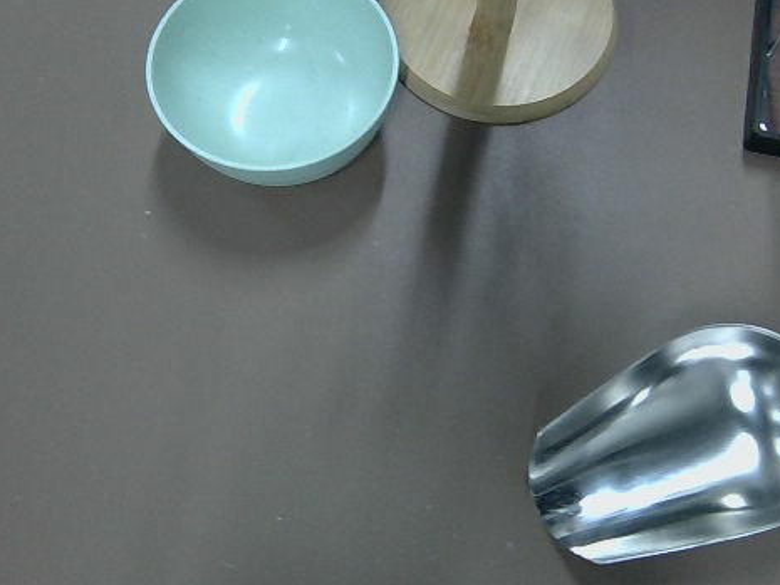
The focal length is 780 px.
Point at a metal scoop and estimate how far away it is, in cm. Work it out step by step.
Location: (715, 440)
Edge pixels: (731, 325), (772, 527)
Span in the image = √((772 − 731)² + (527 − 325)²) = 206 px
Physical span ≈ 9.7 cm
Depth = focal length × physical span / span in the image = 780 × 9.7 / 206 = 36.7 cm
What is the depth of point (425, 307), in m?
0.43
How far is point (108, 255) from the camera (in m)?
0.44
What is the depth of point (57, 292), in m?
0.43
